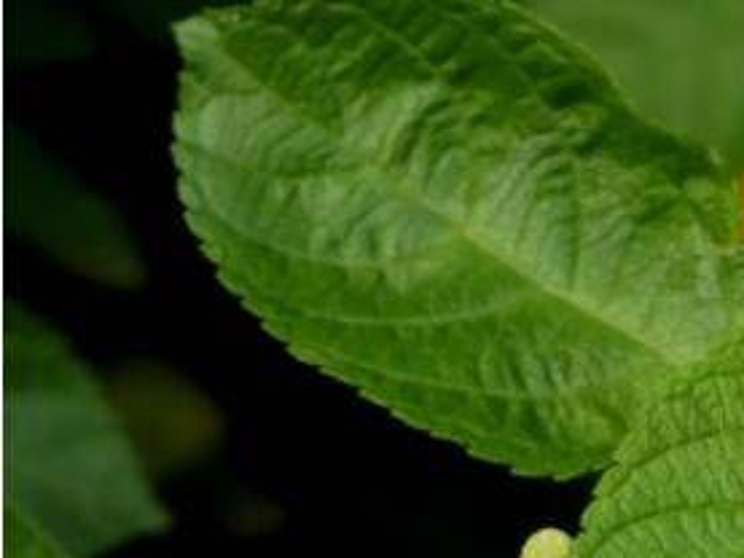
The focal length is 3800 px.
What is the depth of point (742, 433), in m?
0.254
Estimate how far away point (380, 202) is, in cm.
27.8
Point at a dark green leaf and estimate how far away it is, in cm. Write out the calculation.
Location: (455, 215)
Endpoints: (181, 44), (702, 350)
Apparent size = √((702 - 181)² + (350 - 44)²) = 604 px
Real size ≈ 4.4 cm
Distance = focal length · real size / apparent size = 3800 · 4.4 / 604 = 27.7 cm
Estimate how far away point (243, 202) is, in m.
0.276
